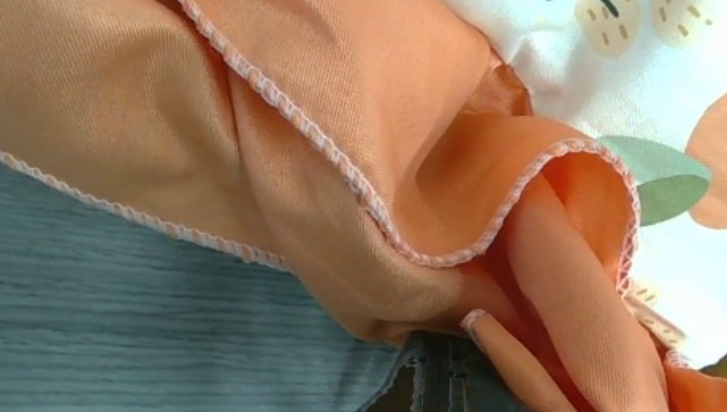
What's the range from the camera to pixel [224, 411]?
Somewhere near 21.2 centimeters.
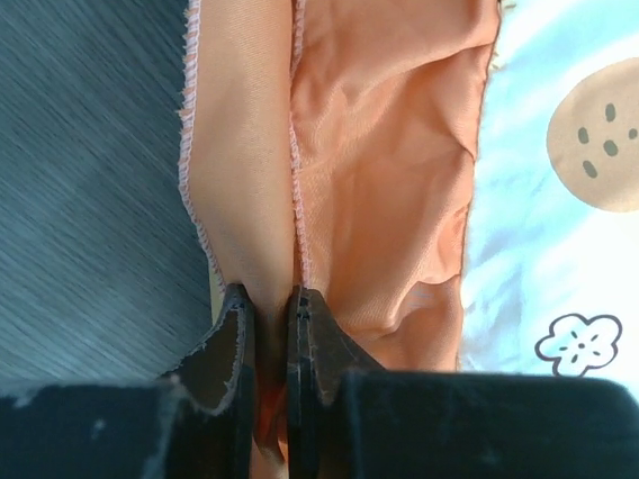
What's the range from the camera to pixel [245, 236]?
Somewhere near 12.3 centimeters.
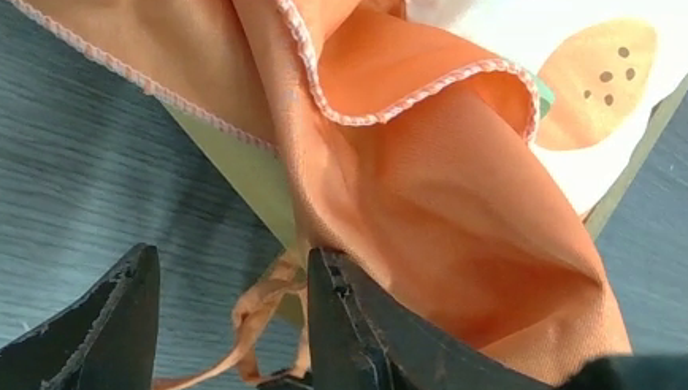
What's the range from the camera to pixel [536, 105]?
Somewhere near 14.6 centimeters.
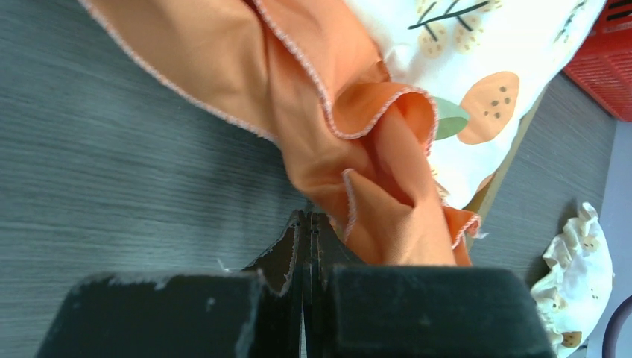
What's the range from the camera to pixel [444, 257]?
Somewhere near 11.3 centimeters.
